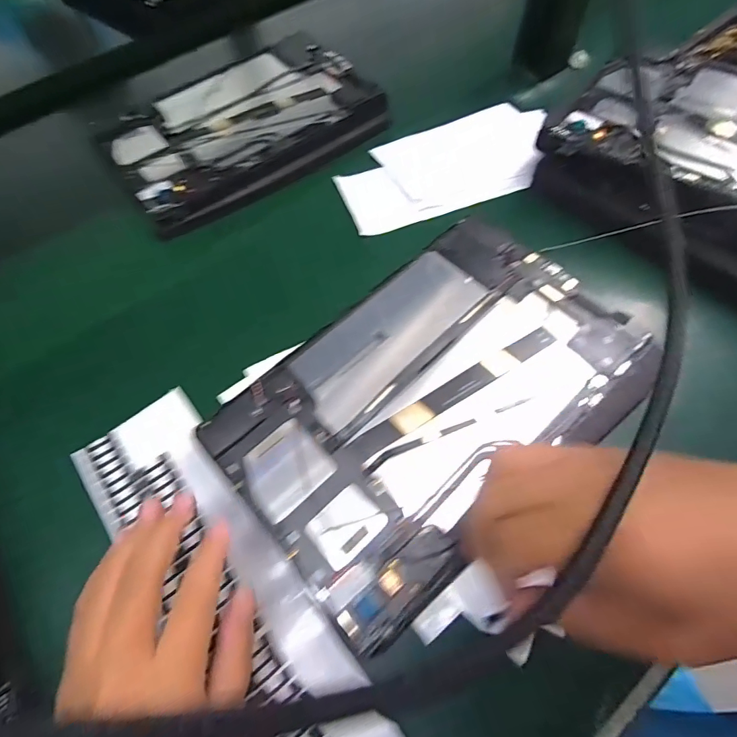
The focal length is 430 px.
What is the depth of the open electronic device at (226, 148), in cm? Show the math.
Endpoints: (124, 190), (358, 73)
Physical size ≈ 24.3 cm
Apparent size = √((358 − 124)² + (190 − 73)²) = 262 px
Distance from the camera = focal length × physical size ÷ apparent size = 430 × 24.3 ÷ 262 = 39.9 cm
